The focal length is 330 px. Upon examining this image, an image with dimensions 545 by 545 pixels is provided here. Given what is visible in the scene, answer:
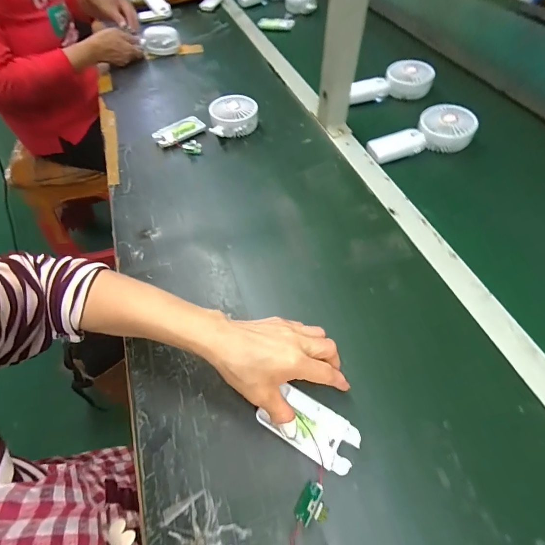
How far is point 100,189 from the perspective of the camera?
35.46 inches

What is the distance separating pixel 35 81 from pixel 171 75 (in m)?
0.27

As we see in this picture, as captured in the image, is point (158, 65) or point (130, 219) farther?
point (158, 65)

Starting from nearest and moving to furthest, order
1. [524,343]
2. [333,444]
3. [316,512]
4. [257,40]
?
[316,512]
[333,444]
[524,343]
[257,40]

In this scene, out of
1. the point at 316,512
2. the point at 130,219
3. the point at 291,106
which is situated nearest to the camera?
the point at 316,512

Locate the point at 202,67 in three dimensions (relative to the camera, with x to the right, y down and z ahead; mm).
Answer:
(-168, -486, 741)

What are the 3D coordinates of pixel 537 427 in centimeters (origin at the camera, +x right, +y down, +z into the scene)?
(25.6, 14.8, 33.8)

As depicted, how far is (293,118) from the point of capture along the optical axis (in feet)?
2.10

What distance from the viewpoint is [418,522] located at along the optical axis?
306 mm

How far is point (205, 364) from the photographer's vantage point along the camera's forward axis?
1.224 ft

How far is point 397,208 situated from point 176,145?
396mm

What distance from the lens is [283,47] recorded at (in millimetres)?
913

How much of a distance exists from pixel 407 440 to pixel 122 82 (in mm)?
871

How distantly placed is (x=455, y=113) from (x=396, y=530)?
0.61 meters

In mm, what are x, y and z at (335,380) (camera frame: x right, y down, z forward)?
(59, 101, 321)

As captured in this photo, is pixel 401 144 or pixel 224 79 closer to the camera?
pixel 401 144

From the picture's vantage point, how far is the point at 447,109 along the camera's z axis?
0.57 metres

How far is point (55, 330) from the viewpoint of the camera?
31.7 centimetres

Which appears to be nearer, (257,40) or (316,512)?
(316,512)

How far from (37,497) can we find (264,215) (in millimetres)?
419

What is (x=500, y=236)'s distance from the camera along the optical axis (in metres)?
0.57

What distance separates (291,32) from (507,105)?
1.911 feet

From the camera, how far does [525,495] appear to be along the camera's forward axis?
0.31m
